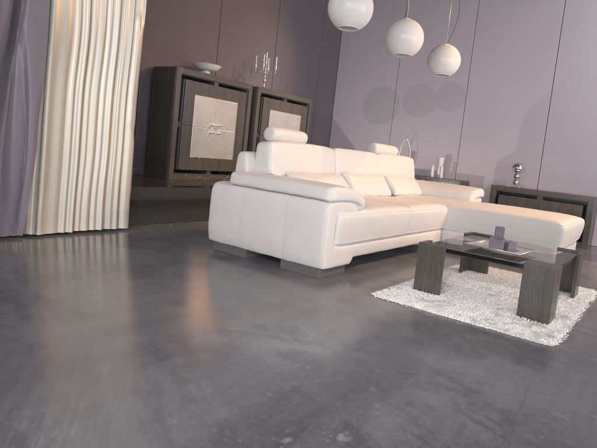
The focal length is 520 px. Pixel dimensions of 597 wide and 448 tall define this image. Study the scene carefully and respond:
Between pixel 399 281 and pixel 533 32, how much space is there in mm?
4499

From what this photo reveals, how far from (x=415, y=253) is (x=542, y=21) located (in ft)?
12.3

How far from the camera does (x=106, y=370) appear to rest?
1.54 meters

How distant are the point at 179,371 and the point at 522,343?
1.45 meters

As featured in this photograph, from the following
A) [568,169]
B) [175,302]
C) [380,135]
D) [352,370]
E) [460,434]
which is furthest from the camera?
[380,135]

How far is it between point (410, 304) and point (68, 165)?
7.54ft

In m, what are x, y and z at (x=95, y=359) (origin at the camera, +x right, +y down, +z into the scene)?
(-0.63, 0.50, 1.61)

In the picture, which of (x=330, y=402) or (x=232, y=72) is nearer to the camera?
(x=330, y=402)

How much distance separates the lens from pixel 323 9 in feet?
23.8

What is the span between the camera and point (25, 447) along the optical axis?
114cm

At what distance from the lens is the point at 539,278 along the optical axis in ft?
8.19

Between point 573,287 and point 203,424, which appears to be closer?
point 203,424

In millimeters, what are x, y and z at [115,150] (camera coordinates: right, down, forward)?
(-1273, -332, 3597)

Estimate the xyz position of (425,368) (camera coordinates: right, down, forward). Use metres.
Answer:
(0.45, 0.60, 1.82)

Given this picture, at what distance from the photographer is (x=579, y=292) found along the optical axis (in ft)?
10.7

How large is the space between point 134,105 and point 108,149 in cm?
38

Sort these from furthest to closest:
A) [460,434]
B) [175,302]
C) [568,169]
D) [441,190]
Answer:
[568,169] → [441,190] → [175,302] → [460,434]

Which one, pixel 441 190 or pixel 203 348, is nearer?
pixel 203 348

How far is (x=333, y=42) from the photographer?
7585mm

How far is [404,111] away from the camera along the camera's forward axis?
280 inches

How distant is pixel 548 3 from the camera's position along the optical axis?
19.8ft

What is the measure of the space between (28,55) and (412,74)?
524cm

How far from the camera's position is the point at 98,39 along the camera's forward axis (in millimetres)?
3388
